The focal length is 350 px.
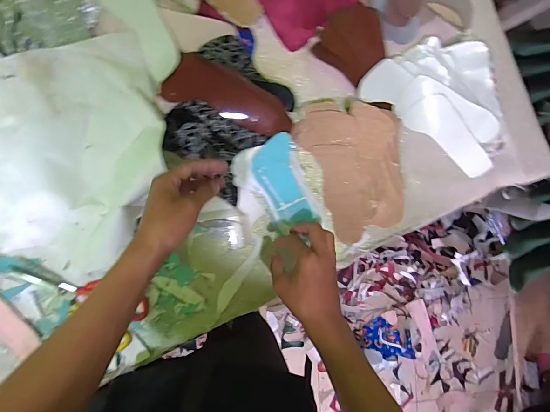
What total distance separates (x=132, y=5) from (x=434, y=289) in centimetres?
139.6

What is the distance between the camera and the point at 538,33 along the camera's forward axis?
1.032m

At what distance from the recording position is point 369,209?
0.557 metres

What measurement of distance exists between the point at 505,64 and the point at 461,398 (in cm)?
144.4

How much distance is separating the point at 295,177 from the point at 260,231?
10.8 cm

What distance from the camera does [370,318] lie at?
1429 millimetres

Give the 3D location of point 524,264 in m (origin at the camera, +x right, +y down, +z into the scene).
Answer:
(0.822, 0.194, 1.158)

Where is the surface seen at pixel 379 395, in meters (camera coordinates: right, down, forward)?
(0.122, 0.221, 0.409)

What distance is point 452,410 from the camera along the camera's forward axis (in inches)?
58.38

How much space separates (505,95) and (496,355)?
1357 millimetres

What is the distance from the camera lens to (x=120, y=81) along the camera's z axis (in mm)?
525

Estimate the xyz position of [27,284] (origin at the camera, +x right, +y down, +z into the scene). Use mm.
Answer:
(-386, 123, 540)

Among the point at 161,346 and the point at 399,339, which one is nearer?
the point at 161,346

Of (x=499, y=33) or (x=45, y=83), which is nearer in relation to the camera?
(x=45, y=83)

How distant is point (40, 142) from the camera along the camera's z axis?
19.98 inches

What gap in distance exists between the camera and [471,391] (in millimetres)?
1494

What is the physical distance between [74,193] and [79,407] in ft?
1.057

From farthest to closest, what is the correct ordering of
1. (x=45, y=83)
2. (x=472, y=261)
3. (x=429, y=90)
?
(x=472, y=261) → (x=429, y=90) → (x=45, y=83)

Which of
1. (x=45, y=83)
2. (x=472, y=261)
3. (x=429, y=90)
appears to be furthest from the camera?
(x=472, y=261)

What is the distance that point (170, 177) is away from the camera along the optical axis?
417mm

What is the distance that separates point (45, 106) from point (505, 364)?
1.832m

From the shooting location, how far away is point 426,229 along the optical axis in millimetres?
1390
